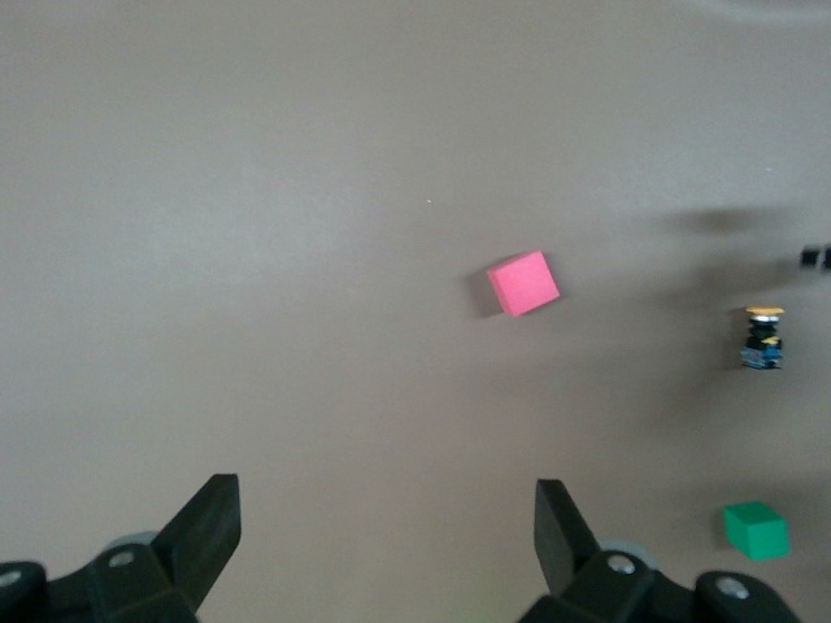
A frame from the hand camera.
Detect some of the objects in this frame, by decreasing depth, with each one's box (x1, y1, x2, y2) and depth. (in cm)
1. green cube: [723, 501, 789, 561]; 63.8 cm
2. small toy figurine: [741, 306, 784, 370]; 62.7 cm
3. black plastic part: [800, 247, 821, 269]; 62.6 cm
4. pink cube: [487, 250, 560, 317]; 58.9 cm

